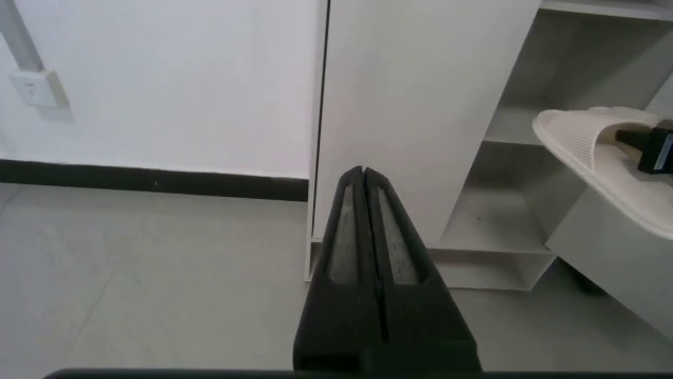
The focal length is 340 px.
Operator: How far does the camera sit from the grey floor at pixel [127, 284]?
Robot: 66.9 centimetres
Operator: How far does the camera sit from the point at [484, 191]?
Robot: 76.6 centimetres
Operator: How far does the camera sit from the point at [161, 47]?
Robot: 65.9 centimetres
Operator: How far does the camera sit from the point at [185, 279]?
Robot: 69.0 centimetres
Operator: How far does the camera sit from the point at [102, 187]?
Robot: 83.1 centimetres
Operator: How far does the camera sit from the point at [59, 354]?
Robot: 57.0 centimetres
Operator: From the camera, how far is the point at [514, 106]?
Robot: 66.7 centimetres
